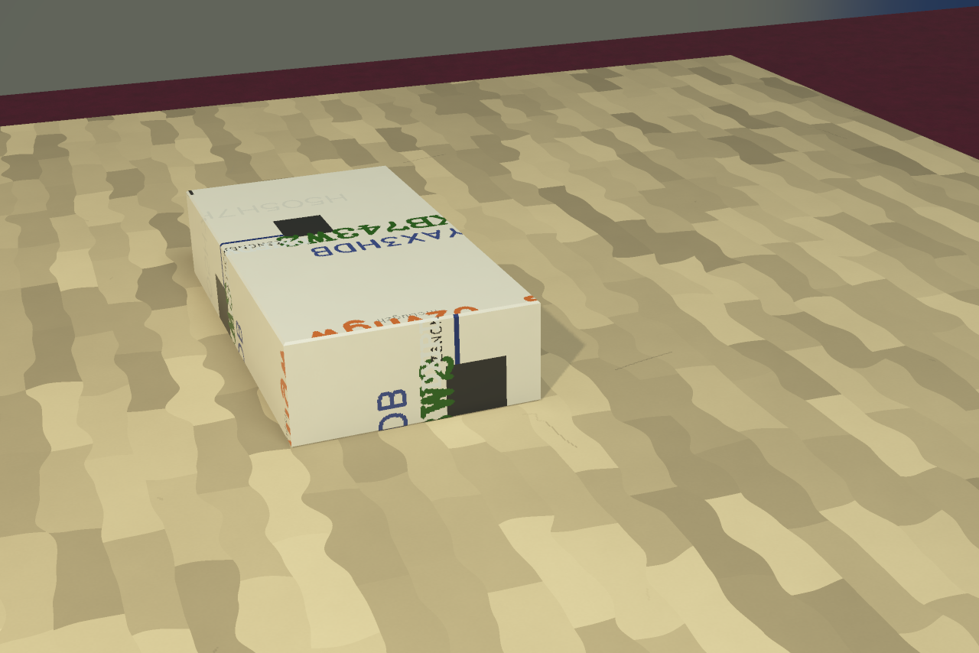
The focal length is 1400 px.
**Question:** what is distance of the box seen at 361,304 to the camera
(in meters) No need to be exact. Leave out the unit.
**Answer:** 0.47

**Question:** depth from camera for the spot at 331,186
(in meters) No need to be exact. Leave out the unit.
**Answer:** 0.59

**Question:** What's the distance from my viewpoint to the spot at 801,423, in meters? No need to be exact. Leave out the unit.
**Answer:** 0.46

